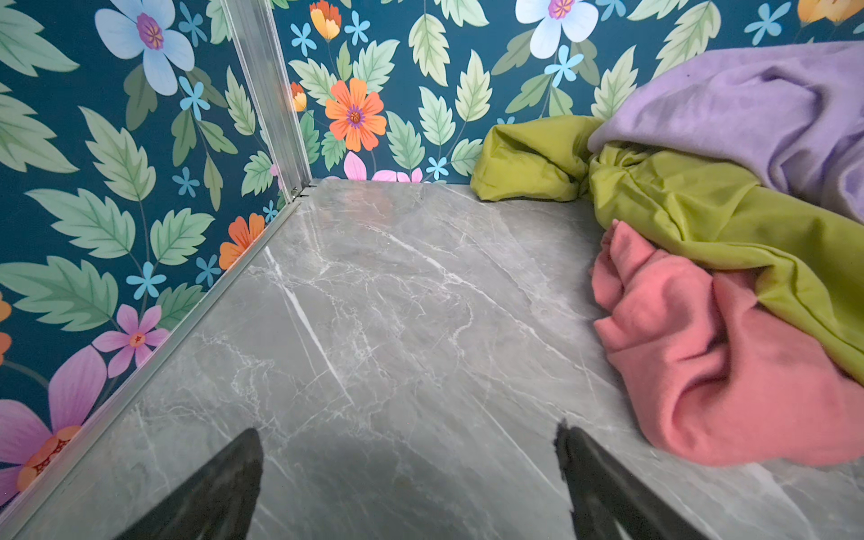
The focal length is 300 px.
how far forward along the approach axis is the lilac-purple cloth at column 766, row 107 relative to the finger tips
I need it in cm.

17.0

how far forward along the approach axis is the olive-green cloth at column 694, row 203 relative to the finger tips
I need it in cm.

14.3

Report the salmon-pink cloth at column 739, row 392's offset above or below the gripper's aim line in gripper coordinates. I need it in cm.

down 2.6

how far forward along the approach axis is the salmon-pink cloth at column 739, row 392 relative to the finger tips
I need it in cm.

4.2

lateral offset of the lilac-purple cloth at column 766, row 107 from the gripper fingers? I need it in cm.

right 24.6

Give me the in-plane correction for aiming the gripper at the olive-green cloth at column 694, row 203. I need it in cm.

right 19.6 and up 3.5

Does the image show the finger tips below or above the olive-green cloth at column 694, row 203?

below

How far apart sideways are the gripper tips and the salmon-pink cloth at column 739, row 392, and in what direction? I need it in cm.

right 15.8

